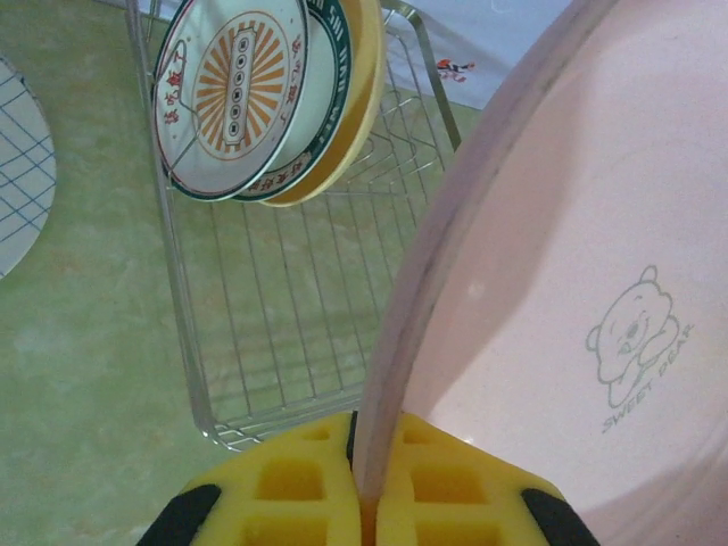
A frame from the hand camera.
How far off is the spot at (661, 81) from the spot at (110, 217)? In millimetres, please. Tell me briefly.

Somewhere around 372 mm.

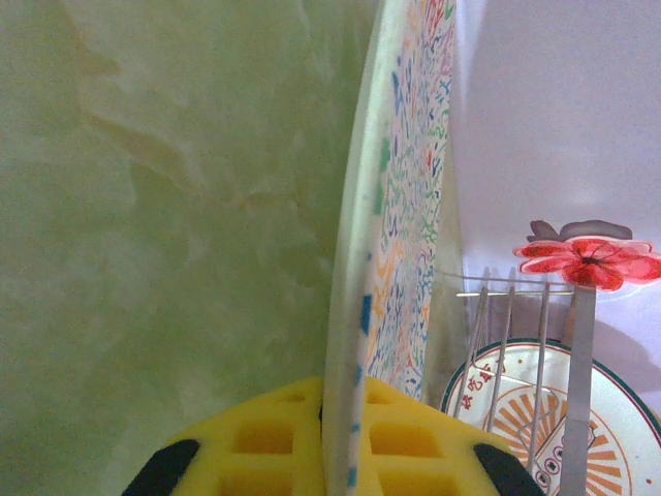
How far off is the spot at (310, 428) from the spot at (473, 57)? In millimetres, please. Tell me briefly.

Somewhere around 263 mm.

